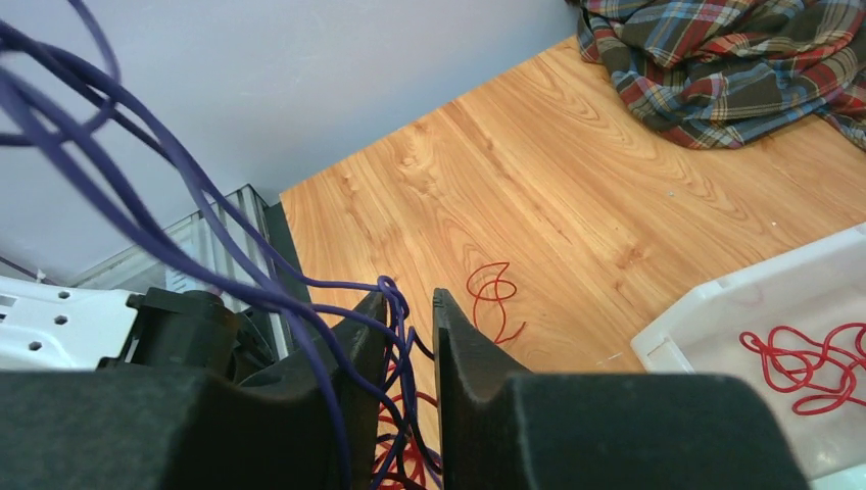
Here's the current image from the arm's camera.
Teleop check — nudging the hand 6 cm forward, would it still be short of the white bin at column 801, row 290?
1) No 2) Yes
2

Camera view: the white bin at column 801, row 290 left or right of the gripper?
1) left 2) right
2

